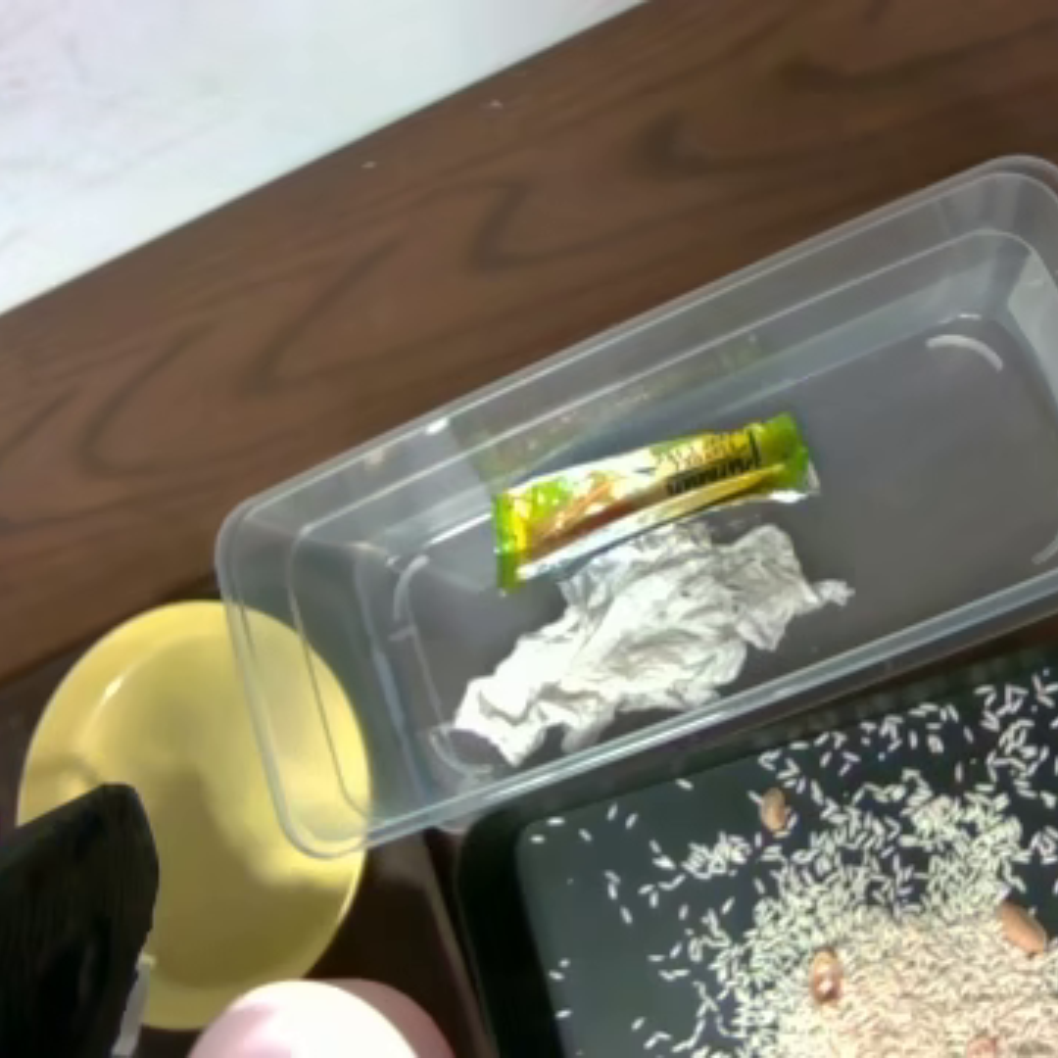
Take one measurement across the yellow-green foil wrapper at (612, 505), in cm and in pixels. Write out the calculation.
Real size ≈ 13.3 cm
Opposite edges: (497, 541), (803, 446)
Size in pixels = √((803 − 497)² + (541 − 446)²) = 320 px
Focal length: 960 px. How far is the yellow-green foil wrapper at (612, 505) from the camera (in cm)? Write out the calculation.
Distance = focal length × real size ÷ size in pixels = 960 × 13.3 ÷ 320 = 39.9 cm
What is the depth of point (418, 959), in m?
0.406
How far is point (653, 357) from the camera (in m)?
0.371
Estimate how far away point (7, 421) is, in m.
0.527
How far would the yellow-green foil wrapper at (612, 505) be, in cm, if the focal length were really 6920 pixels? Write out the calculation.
Distance = focal length × real size ÷ size in pixels = 6920 × 13.3 ÷ 320 = 287.6 cm
